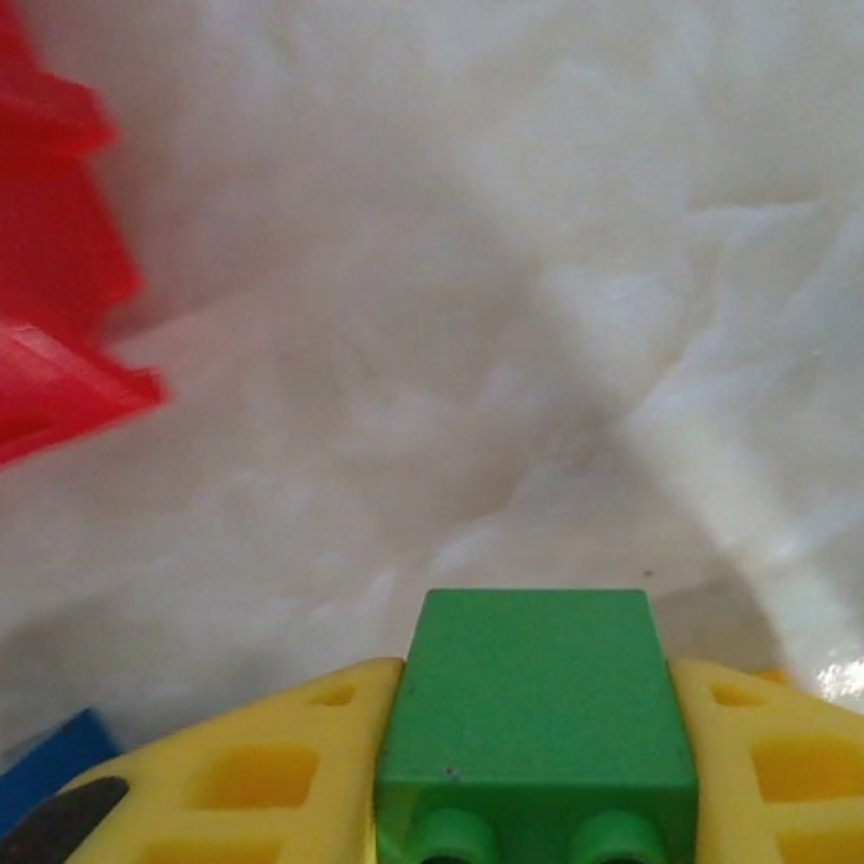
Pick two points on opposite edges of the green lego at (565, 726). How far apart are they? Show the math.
Actual span ~ 2.9 cm
Edge pixels: (389, 726), (682, 726)
Span in pixels = 682 - 389 = 293 px
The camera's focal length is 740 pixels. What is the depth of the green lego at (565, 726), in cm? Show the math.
Depth = focal length * actual span / span in pixels = 740 * 2.9 / 293 = 7.3 cm
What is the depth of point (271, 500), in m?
0.155
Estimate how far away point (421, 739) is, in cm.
7.0
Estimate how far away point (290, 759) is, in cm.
6.7
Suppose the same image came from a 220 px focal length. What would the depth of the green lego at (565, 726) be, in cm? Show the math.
Depth = focal length * actual span / span in pixels = 220 * 2.9 / 293 = 2.2 cm
